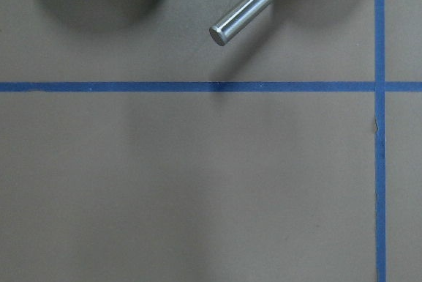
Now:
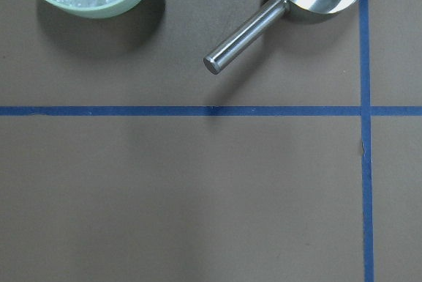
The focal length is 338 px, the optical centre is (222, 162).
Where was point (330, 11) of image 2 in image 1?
out of view
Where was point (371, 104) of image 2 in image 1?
[386, 79]
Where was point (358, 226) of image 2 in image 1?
[370, 207]
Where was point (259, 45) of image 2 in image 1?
[267, 15]
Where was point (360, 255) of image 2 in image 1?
[372, 237]
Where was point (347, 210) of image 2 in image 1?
[358, 191]
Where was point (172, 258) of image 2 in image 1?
[176, 239]
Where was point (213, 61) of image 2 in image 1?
[219, 30]
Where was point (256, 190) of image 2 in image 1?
[264, 170]
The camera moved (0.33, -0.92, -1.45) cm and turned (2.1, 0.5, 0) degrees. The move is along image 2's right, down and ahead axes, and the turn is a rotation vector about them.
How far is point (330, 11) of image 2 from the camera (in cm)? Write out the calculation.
Match in image 1: out of view, so can't triangulate
Depth by eye ≈ 31.2 cm
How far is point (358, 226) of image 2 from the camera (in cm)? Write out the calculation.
Match in image 1: (370, 207)
Lens distortion: small
Corrected for the turn = (370, 207) rotated by (-2.1, -0.5, 0) degrees = (367, 219)
Shift in x = 367 − 358 = 9 px, too small to triangulate
Depth by eye ≈ 34.9 cm
